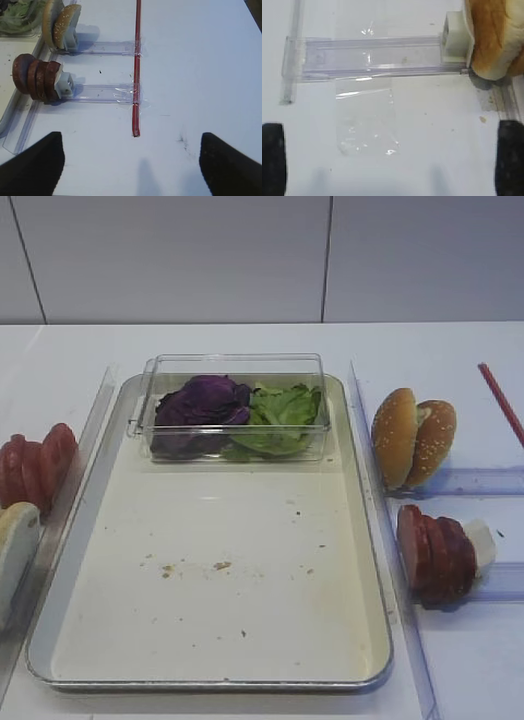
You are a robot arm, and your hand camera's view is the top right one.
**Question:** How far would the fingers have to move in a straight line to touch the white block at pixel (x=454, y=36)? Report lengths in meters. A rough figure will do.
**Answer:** Around 0.18 metres.

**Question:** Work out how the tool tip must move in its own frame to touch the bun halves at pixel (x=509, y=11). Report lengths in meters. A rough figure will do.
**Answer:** Right: 0.08 metres, up: 0.01 metres, forward: 0.14 metres.

